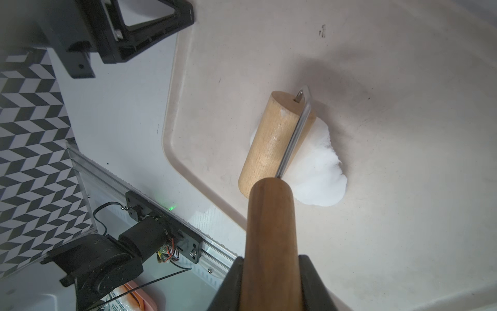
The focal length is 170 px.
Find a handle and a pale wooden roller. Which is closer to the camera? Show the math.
Handle: at (271, 286), depth: about 6.5 cm
Pale wooden roller: at (283, 109), depth: about 12.4 cm
Comparison: 6.5 < 12.4
Answer: handle
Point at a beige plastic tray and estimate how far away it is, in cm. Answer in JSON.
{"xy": [394, 64], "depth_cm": 13.5}
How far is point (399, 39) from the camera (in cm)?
13.0
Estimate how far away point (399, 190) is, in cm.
16.4
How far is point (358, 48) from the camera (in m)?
0.14
